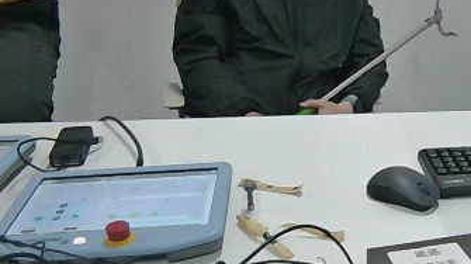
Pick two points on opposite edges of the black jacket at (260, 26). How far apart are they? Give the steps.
Real size ≈ 53.9 cm
Opposite edges: (173, 47), (367, 1)
Size in the image = √((367 − 173)² + (47 − 1)²) = 199 px
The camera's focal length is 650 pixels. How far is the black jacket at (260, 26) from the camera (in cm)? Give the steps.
Distance = focal length × real size ÷ size in the image = 650 × 53.9 ÷ 199 = 176.1 cm
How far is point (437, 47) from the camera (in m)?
2.444
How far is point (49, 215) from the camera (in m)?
0.863
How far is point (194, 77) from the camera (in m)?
1.647
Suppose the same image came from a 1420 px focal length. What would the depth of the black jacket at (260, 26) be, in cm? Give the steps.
Distance = focal length × real size ÷ size in the image = 1420 × 53.9 ÷ 199 = 384.6 cm
